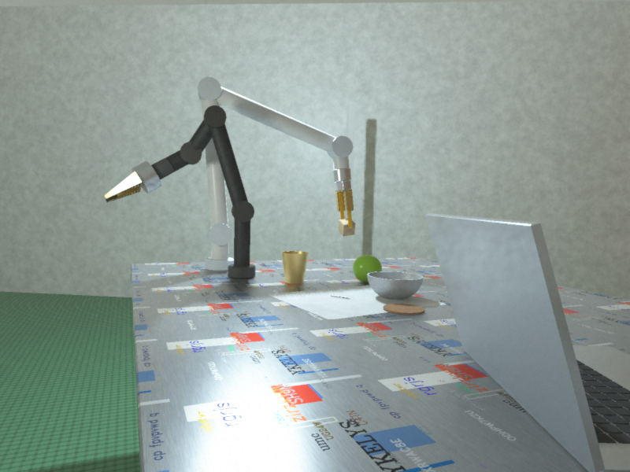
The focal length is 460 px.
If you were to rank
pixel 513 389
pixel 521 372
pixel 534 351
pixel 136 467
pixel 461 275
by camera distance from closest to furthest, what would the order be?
pixel 534 351, pixel 521 372, pixel 513 389, pixel 461 275, pixel 136 467

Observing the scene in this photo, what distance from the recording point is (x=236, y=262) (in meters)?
1.332

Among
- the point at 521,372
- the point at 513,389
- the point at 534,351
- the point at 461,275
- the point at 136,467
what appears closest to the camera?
the point at 534,351

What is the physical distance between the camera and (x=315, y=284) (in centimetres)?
126.6

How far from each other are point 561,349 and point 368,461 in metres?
0.186

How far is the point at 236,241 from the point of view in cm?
132.9

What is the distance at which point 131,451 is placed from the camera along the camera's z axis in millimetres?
1582

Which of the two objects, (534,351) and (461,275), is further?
(461,275)

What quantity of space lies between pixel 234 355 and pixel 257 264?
0.978m

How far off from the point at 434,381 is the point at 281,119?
1089mm

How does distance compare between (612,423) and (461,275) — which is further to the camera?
(461,275)

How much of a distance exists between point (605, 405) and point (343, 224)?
1.099 metres

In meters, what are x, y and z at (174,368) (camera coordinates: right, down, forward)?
(-0.184, 0.174, 0.604)

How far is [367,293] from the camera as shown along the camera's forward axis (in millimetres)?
1159

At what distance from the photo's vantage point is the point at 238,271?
1313mm

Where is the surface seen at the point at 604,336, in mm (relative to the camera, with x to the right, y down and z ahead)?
(513, 178, 817)

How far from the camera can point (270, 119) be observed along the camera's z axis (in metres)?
1.473

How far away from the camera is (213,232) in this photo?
144.7 centimetres

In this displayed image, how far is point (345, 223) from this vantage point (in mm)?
1556

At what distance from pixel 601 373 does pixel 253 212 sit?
0.937 m

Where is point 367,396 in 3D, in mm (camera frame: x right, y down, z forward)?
(60, 185, 531)

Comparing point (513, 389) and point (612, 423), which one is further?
point (513, 389)

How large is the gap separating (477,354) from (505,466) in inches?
10.04
